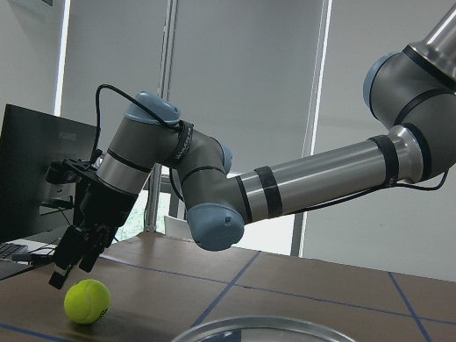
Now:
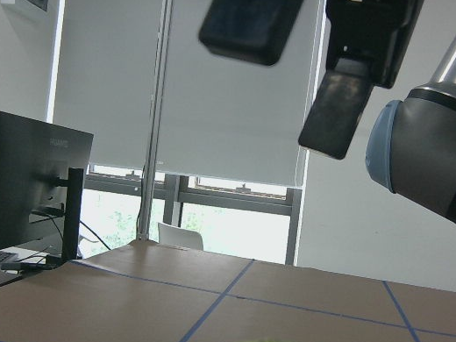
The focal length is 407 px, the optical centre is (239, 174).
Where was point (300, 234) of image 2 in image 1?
[305, 227]
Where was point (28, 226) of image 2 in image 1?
[38, 218]
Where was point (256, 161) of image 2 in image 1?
[261, 154]
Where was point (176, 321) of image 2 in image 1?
[185, 309]
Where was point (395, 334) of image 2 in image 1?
[400, 323]
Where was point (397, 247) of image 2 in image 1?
[403, 240]
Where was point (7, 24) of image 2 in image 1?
[13, 19]
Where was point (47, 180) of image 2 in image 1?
[56, 172]
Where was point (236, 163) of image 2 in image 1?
[241, 156]
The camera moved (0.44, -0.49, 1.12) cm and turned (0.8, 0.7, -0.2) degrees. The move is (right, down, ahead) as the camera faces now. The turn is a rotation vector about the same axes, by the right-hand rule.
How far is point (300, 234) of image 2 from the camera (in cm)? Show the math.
Same point in image 1: (305, 227)
Lens distortion: small
Without the rotation = (305, 227) rotated by (-0.8, -0.7, 0.2) degrees = (300, 233)
Parallax in y = 233 − 234 = -1 px, too small to triangulate
Estimated depth ≈ 243.3 cm
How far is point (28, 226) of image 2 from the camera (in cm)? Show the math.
Same point in image 1: (38, 218)
Lens distortion: small
Without the rotation = (38, 218) rotated by (-0.8, -0.7, 0.2) degrees = (31, 223)
Parallax in x = 31 − 28 = 3 px, too small to triangulate
Estimated depth ≈ 104.6 cm
